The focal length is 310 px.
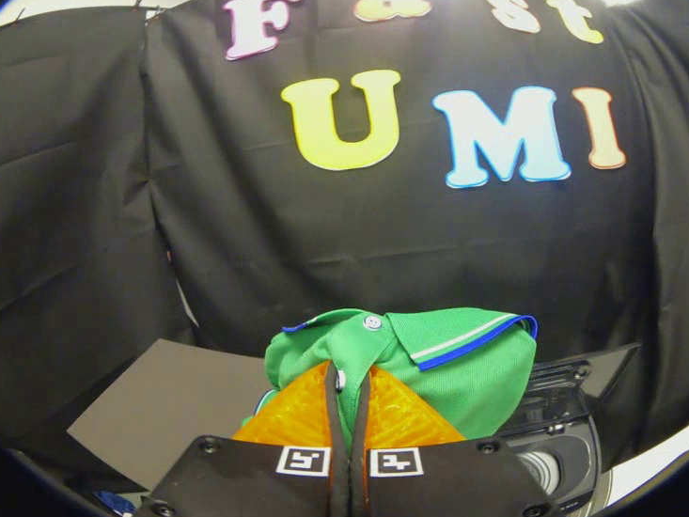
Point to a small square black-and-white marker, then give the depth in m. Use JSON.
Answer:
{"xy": [302, 460], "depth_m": 0.063}

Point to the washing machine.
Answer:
[563,456]

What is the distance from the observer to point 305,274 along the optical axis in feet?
3.13

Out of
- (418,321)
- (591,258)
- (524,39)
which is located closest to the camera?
(418,321)

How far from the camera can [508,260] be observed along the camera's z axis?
803 millimetres

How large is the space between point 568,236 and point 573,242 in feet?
0.11

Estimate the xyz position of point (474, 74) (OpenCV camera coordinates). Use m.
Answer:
(0.351, -0.571, 0.640)

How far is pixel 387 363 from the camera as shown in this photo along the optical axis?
5.55 inches

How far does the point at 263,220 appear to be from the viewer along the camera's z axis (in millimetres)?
899

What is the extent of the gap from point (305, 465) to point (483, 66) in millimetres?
953

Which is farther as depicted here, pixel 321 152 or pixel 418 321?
pixel 321 152

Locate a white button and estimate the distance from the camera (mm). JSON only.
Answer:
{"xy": [372, 322], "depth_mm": 163}

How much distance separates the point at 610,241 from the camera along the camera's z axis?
73.7 centimetres

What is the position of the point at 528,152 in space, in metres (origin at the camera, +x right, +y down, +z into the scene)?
(0.501, -0.325, 0.683)

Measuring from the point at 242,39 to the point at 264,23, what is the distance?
3.55 inches

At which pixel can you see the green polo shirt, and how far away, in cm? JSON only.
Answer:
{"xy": [446, 363], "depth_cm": 13.8}

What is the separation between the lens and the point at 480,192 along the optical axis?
762mm

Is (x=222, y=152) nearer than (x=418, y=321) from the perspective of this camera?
No

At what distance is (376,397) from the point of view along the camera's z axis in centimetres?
10.9

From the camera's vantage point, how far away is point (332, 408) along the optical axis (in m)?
0.10

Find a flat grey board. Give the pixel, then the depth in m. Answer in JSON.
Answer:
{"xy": [170, 405], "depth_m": 0.328}

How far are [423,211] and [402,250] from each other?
139 millimetres
